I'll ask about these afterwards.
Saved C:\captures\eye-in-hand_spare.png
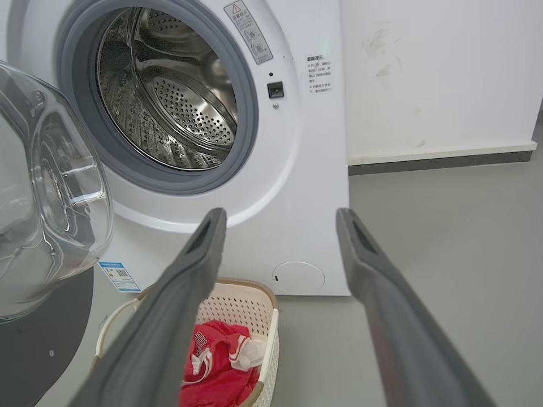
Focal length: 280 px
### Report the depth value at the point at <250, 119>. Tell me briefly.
436 mm or so.

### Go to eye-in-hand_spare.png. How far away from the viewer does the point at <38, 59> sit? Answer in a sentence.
I'd estimate 438 mm.

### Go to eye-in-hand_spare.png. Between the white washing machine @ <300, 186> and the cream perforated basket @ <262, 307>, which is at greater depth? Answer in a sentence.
The cream perforated basket is farther.

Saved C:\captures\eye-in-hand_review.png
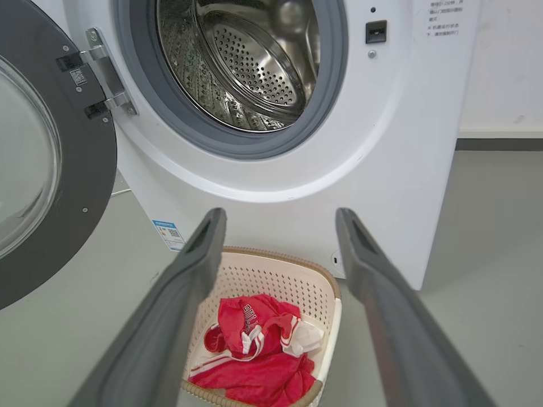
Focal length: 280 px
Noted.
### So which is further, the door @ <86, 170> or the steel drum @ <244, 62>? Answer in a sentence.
The steel drum lies farther out.

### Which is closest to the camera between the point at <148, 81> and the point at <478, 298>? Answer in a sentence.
The nearer one is the point at <148, 81>.

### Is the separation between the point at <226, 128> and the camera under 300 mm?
Nope

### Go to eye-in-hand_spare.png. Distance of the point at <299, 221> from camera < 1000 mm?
Yep

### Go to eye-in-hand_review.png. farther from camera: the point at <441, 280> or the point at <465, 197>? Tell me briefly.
the point at <465, 197>

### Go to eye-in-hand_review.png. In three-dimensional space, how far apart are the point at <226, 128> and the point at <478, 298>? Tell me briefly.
592 mm

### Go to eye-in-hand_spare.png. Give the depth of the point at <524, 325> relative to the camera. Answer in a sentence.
The camera is 521 mm from the point at <524, 325>.

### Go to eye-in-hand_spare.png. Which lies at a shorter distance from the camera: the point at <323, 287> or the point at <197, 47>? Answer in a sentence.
It looks like the point at <323, 287> is nearer.

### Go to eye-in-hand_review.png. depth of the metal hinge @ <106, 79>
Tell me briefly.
453 mm from the camera.

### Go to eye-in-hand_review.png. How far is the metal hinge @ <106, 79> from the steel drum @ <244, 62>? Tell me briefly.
394 mm or so.

